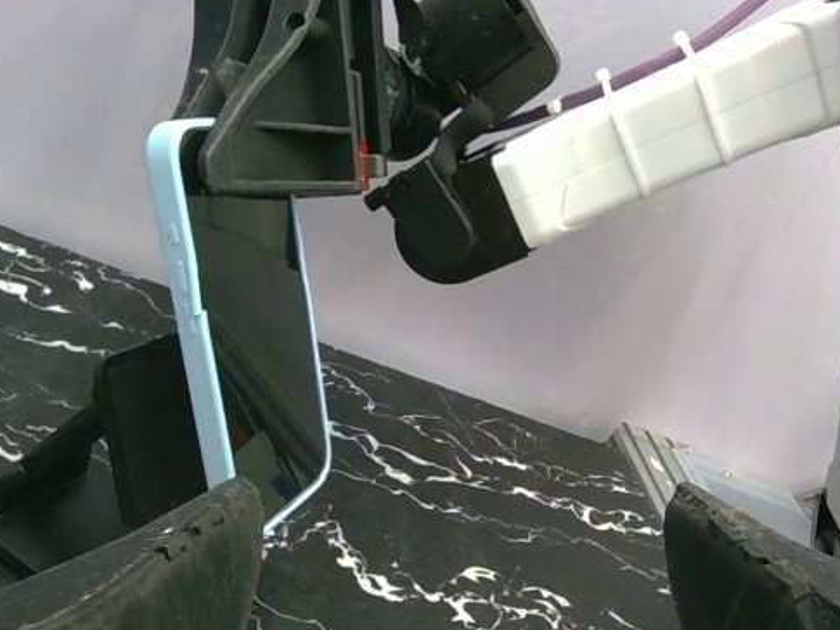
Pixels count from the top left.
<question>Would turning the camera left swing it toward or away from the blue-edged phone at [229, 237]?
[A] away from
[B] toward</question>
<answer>[B] toward</answer>
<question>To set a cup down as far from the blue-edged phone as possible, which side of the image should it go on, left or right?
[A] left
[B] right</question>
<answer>[B] right</answer>
